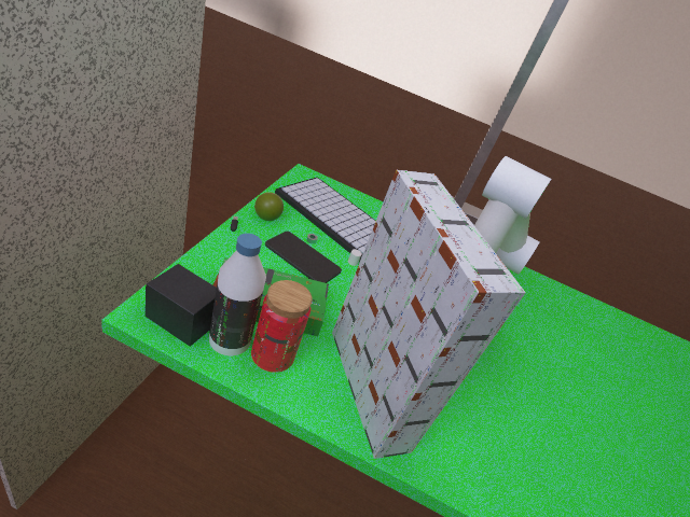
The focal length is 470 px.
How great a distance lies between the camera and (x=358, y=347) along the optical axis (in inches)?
26.00

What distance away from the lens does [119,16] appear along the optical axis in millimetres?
841

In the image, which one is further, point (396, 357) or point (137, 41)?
point (137, 41)

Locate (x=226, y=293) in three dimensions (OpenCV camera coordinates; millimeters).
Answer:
(-150, 44, 597)

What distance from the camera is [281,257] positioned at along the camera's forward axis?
2.819ft

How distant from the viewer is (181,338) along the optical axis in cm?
66.1

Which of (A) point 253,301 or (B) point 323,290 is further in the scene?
(B) point 323,290

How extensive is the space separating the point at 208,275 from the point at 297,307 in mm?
248

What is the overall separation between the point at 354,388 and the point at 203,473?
1.03m

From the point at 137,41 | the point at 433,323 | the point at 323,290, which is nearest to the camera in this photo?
the point at 433,323

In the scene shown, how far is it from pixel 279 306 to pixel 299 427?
0.17 metres

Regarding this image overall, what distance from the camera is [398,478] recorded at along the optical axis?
23.58 inches

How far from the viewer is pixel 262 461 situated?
1537 millimetres

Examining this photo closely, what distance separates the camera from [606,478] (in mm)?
687

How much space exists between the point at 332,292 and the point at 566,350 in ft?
1.50

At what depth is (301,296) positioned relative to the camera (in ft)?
2.01

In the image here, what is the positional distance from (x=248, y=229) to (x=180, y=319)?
29.7 cm

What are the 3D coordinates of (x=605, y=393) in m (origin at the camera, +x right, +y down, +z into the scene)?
(0.457, 0.238, 0.827)

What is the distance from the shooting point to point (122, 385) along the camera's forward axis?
150.1 centimetres

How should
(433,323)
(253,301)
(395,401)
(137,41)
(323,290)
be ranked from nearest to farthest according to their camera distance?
(433,323), (395,401), (253,301), (323,290), (137,41)

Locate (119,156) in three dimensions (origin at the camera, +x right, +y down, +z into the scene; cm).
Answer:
(-48.3, -21.8, 100.7)

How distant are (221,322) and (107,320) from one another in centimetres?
16.8
